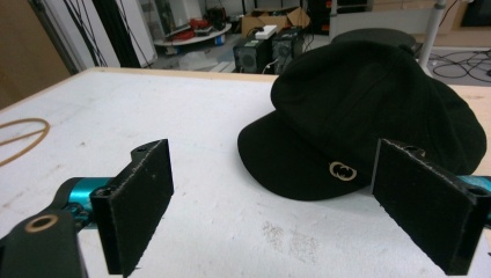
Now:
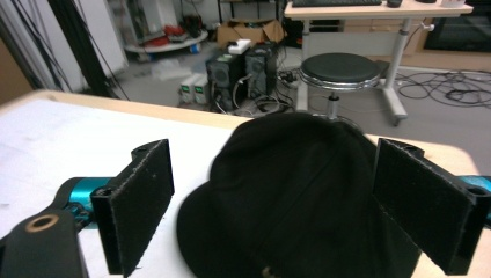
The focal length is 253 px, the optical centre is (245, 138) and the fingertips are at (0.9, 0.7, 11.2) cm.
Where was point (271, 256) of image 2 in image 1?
[340, 144]
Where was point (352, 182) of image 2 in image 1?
[412, 87]
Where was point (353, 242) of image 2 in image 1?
[417, 136]
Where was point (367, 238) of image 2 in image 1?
[430, 133]
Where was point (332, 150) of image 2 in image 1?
[389, 66]
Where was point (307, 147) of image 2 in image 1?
[364, 66]
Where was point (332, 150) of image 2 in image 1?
[389, 65]
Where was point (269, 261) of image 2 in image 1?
[338, 149]
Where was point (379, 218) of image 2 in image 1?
[442, 116]
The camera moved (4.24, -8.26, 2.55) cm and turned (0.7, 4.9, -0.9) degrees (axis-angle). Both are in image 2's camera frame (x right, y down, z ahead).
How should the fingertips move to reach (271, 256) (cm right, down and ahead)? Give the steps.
In image 1: (340, 144)
Lens distortion: small
Corrected for the turn = (340, 144) rotated by (-0.7, -4.9, 0.9) degrees = (316, 148)
Parallax in y = 148 - 256 = -108 px
Pixels from centre = 148 - 138 = 10 px
Depth = (focal length × move down - pixels from centre × move ahead) / parallax = (253 × (-8.26) - 10 × 2.55) / (-108) = (-2089.78 - 25.5) / (-108) = -2115.28 / (-108) = 19.6 cm
Right of the camera = (x - centre x) × depth / focal length = (271 - 245) × 19.6 / 253 = 2.0 cm
Down from the camera = (y - centre y) × depth / focal length = (256 - 138) × 19.6 / 253 = 9.1 cm
Offset = (right, down, depth) - fingertips = (2.0, 9.1, 19.6) - (0.9, 0.7, 11.2) = (1.1, 8.4, 8.4) cm
Is that point where the fingertips would close? no
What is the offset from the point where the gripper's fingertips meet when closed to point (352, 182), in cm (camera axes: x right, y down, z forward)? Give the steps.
In image 1: (412, 87)
Lens distortion: small
Corrected for the turn = (412, 87) rotated by (-0.7, -4.9, 0.9) degrees = (383, 95)
Parallax in y = 95 - 182 = -87 px
Pixels from centre = 95 - 138 = -43 px
Depth = (focal length × move down - pixels from centre × move ahead) / parallax = (253 × (-8.26) - (-43) × 2.55) / (-87) = (-2089.78 - (-109.65)) / (-87) = -1980.13 / (-87) = 22.8 cm
Right of the camera = (x - centre x) × depth / focal length = (352 - 245) × 22.8 / 253 = 9.6 cm
Down from the camera = (y - centre y) × depth / focal length = (182 - 138) × 22.8 / 253 = 4.0 cm
Offset = (right, down, depth) - fingertips = (9.6, 4.0, 22.8) - (0.9, 0.7, 11.2) = (8.7, 3.3, 11.6) cm
Is that point where the fingertips would close? no
